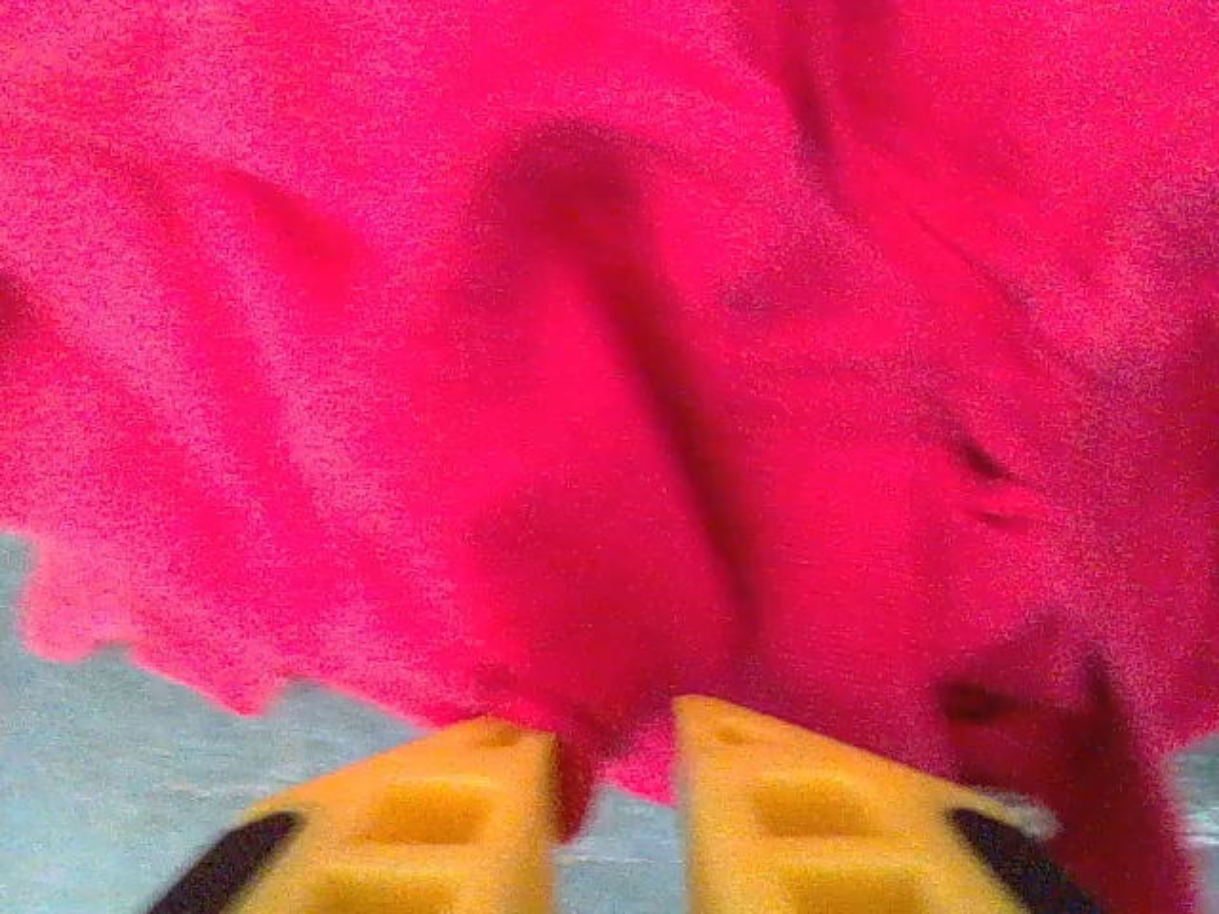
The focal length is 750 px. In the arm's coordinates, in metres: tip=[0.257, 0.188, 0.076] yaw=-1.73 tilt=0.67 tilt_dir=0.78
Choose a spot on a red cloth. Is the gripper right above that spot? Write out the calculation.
Red cloth: pixel (560, 366)
Where the gripper would land: (731, 652)
Gap right in the picture ~ -0.027 m
Gap up in the picture ~ 0.046 m
Picture right, in the arm's axes = (cos(yaw), sin(yaw)) = (cos(-1.73), sin(-1.73)) = (-0.159, -0.987)
Picture up, in the arm's axes = (-sin(yaw), cos(yaw)) = (0.987, -0.159)
Move = gap right * picture right + gap up * picture up = -0.027 * (-0.159, -0.987) + 0.046 * (0.987, -0.159) = (0.050, 0.019) m
New position = tip + move = (0.257, 0.188) + (0.050, 0.019) = (0.307, 0.207) m
Length of the move = sqrt(0.050**2 + 0.019**2) = 0.053 m
Lined up (within 0.02 m)? 0.053 >= 0.02, so no
